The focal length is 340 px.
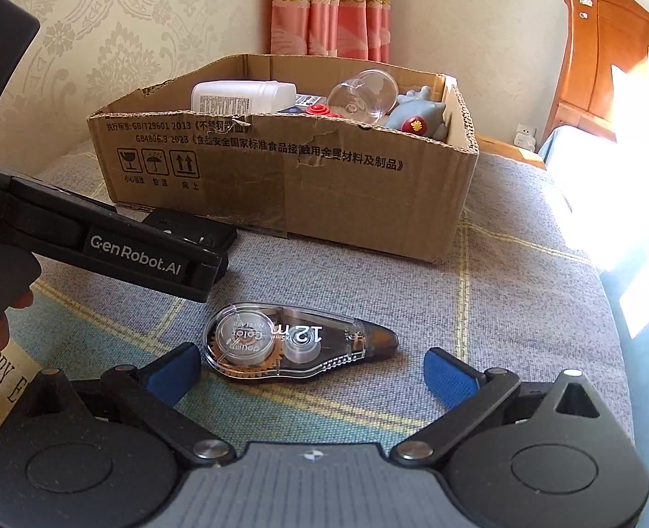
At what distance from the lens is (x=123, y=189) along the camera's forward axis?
222 mm

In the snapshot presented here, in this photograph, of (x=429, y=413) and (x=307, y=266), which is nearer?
(x=429, y=413)

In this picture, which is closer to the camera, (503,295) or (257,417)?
(257,417)

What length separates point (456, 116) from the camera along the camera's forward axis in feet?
0.748

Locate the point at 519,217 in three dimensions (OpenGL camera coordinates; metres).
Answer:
(0.162, 0.039, -0.252)

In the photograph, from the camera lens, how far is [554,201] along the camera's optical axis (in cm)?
28.0

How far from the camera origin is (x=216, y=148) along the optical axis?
181mm

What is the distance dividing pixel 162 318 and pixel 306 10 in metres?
0.806

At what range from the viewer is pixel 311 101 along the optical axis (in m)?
0.351

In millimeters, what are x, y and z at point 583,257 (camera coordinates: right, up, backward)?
(210, 6, -221)

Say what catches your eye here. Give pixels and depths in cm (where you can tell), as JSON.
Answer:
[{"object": "clear correction-tape dispenser", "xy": [297, 343]}, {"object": "box", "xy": [288, 160], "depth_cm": 17.6}]

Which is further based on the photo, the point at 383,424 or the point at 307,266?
the point at 307,266

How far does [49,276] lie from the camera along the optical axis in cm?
18.0

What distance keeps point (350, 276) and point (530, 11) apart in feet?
4.548

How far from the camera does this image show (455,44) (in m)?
1.050

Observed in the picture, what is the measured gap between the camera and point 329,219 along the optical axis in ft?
0.641

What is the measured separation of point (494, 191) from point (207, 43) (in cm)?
58.5

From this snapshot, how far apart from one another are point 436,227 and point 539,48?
1.347 meters
